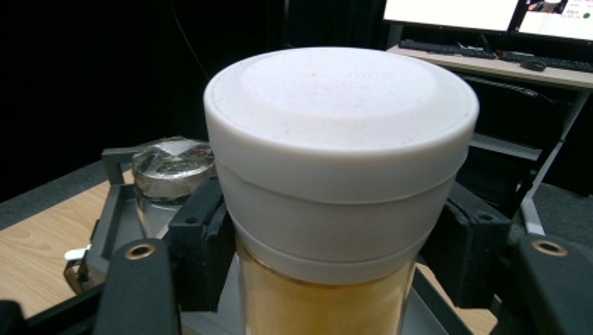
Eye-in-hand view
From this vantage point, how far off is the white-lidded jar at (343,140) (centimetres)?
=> 5.2
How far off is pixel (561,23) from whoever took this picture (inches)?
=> 53.0
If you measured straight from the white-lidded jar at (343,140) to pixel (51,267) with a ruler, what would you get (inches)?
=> 15.1
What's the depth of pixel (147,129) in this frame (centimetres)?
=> 146.4
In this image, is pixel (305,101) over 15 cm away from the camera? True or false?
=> false
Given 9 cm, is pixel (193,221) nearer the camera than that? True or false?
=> true
